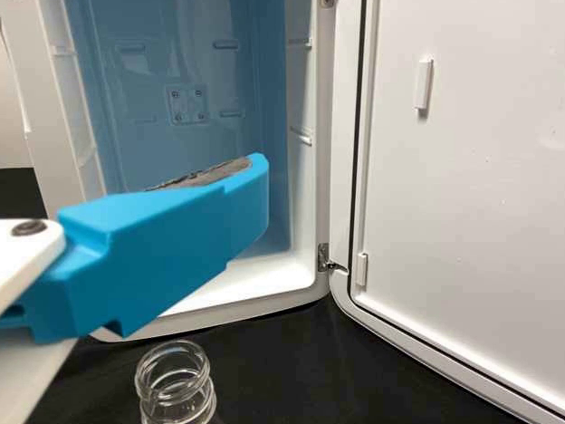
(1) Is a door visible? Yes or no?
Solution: Yes
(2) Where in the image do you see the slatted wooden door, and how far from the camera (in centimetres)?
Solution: Not in frame
